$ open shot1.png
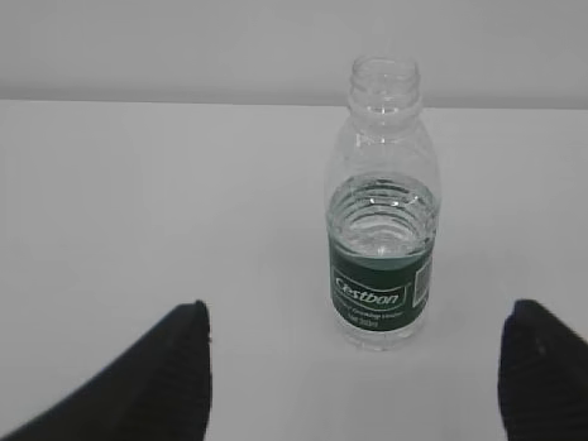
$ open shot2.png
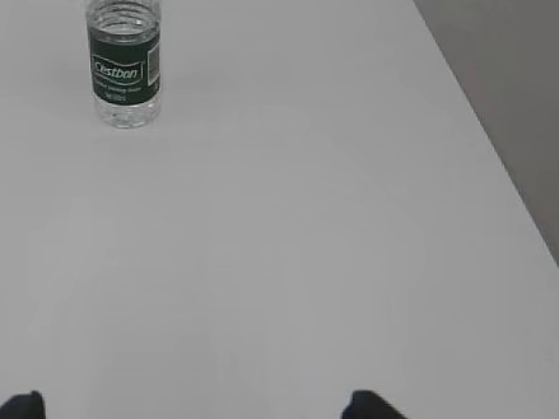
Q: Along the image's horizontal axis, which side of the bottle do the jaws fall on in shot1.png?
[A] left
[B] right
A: A
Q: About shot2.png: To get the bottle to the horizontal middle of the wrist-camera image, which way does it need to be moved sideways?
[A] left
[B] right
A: B
